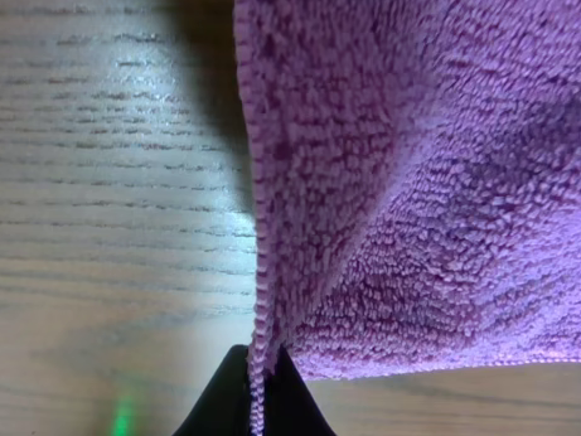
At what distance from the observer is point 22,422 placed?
19.0 centimetres

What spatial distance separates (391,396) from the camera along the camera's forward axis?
0.18 metres

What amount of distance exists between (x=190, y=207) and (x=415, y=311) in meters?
0.07

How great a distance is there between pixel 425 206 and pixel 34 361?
0.15m

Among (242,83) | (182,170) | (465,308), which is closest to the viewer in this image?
(242,83)

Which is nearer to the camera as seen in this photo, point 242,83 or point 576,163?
point 242,83

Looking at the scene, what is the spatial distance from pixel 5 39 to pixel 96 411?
0.17 m

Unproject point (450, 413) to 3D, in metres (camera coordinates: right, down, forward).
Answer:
(0.071, 0.088, 0.189)

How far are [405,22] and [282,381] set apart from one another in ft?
0.22

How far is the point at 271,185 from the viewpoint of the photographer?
0.08 m

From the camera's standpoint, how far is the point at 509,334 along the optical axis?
135mm

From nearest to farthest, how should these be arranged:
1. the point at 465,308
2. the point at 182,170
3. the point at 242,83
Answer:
the point at 242,83 → the point at 182,170 → the point at 465,308

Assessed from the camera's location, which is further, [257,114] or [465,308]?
[465,308]

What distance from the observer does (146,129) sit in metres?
0.09

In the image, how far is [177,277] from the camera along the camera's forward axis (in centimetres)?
11.9

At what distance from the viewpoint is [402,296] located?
118 millimetres

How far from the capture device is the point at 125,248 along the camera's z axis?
0.11 meters

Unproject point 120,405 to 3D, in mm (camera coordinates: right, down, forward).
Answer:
(-77, 84, 177)

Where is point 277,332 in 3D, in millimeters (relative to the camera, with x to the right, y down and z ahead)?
(-3, 27, 97)

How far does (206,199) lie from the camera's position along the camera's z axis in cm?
9.9

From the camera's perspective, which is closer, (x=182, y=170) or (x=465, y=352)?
(x=182, y=170)

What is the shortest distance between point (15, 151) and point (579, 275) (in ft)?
0.48

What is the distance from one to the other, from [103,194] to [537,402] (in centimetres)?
19.3
